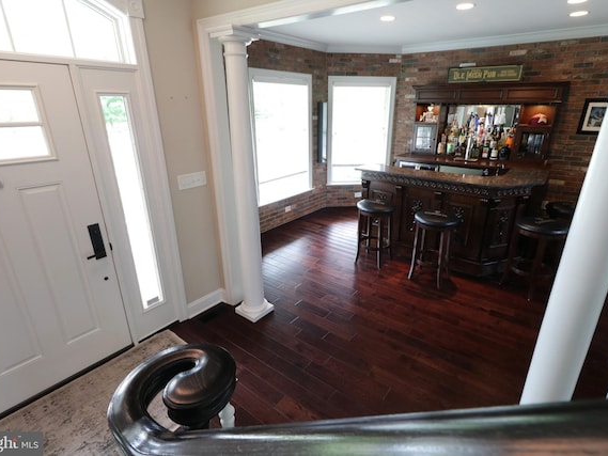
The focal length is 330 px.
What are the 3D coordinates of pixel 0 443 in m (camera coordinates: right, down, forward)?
(-1.85, 1.32, 2.05)

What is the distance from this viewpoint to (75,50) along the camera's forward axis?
2252 mm

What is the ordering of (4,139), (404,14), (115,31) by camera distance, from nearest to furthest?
1. (4,139)
2. (115,31)
3. (404,14)

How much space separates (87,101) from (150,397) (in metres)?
2.30

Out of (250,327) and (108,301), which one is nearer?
(108,301)

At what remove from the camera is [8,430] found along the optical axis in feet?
7.12

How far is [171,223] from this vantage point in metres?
2.93

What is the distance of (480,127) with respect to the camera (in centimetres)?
553

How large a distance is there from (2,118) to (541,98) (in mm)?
6008

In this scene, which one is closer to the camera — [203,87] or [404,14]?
[203,87]

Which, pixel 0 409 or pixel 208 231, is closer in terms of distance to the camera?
pixel 0 409

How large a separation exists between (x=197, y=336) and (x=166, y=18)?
266 centimetres

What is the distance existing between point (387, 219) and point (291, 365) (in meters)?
2.55

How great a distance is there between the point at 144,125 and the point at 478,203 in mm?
3392

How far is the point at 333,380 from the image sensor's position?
99.5 inches

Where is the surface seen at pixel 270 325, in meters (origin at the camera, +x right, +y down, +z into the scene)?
(-0.32, 0.94, 3.17)

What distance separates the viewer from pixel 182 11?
2.64 meters

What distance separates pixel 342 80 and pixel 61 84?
4782 mm

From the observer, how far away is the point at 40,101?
6.88 ft

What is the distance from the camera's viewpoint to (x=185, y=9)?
2651mm

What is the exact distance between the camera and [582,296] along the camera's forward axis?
1418 mm

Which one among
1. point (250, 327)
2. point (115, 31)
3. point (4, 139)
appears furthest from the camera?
point (250, 327)

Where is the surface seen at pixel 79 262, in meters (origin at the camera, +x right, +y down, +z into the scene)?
(-1.64, 0.25, 2.45)
